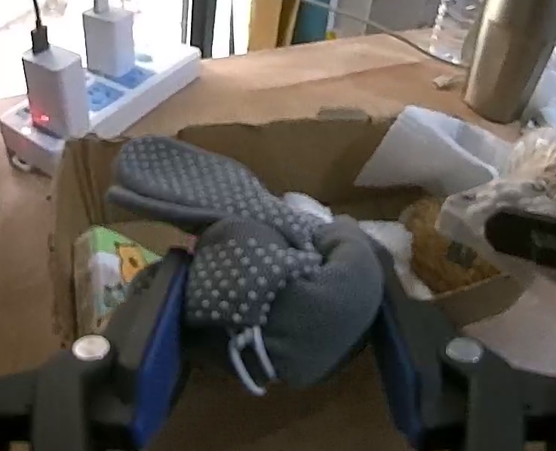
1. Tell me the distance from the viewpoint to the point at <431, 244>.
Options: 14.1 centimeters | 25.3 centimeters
25.3 centimeters
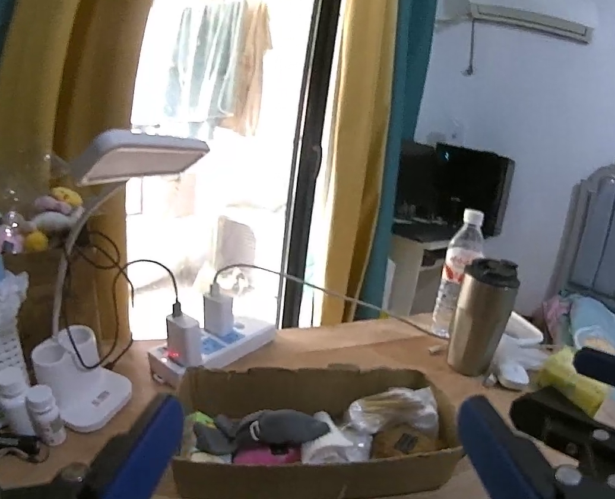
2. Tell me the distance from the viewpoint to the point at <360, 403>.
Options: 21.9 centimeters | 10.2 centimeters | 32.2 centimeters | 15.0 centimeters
32.2 centimeters
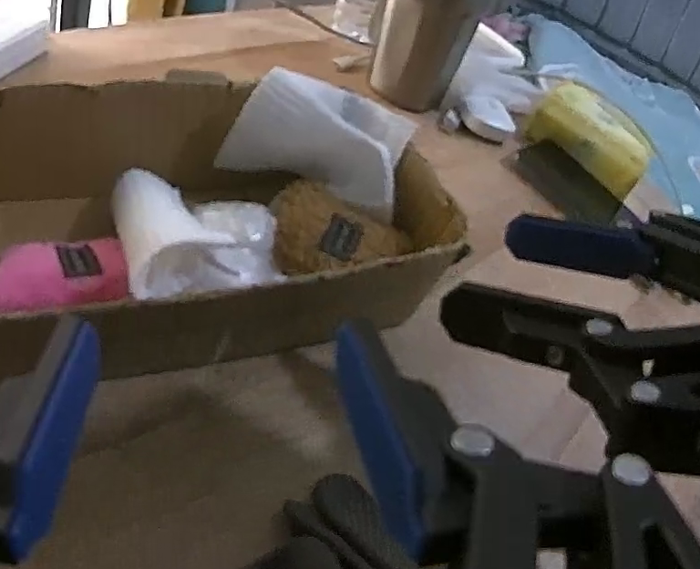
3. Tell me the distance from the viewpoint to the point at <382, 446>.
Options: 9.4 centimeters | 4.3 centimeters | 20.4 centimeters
9.4 centimeters
